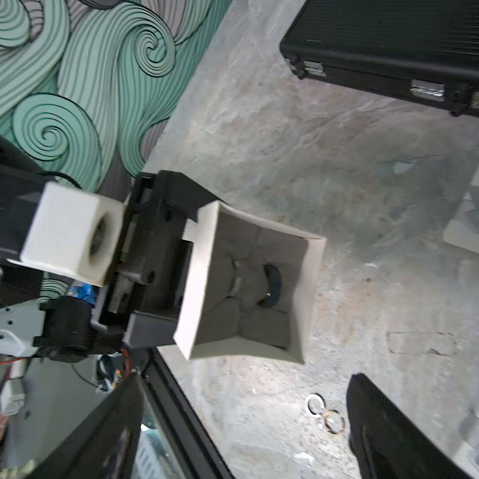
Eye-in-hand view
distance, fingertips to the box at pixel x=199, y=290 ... 58 mm
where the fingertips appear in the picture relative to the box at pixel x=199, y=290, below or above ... below
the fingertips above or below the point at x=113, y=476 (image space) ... above
